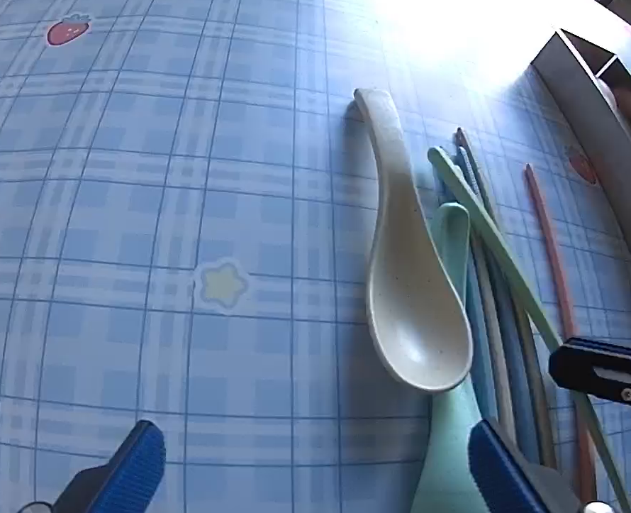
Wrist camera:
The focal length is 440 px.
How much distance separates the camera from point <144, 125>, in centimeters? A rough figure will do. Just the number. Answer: 17
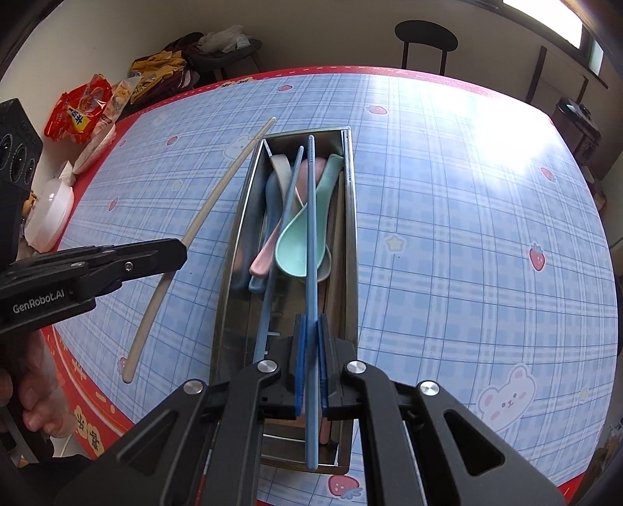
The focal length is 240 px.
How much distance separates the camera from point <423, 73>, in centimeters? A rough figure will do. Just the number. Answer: 32
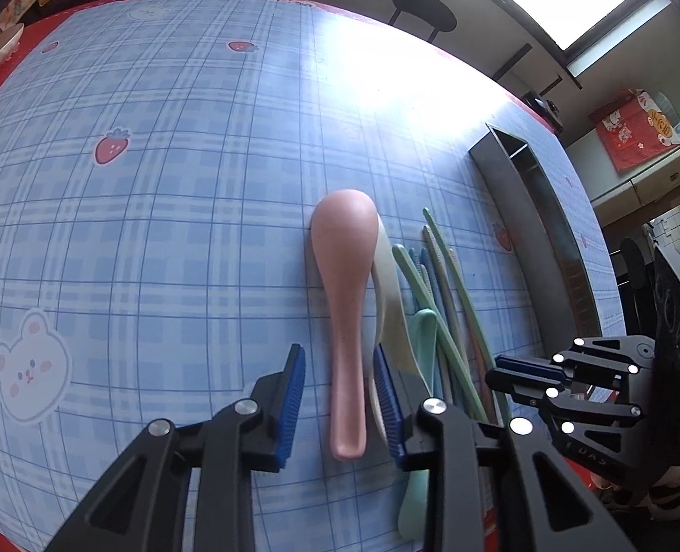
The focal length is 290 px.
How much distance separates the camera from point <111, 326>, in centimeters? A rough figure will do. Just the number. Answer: 10
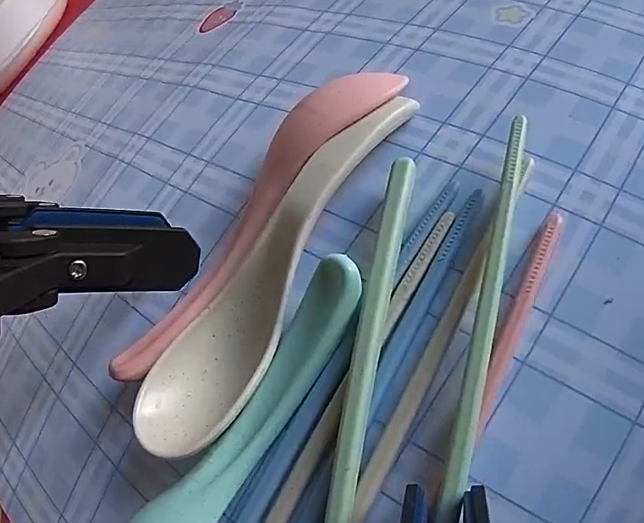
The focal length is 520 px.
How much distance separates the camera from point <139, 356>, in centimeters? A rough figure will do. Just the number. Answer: 17
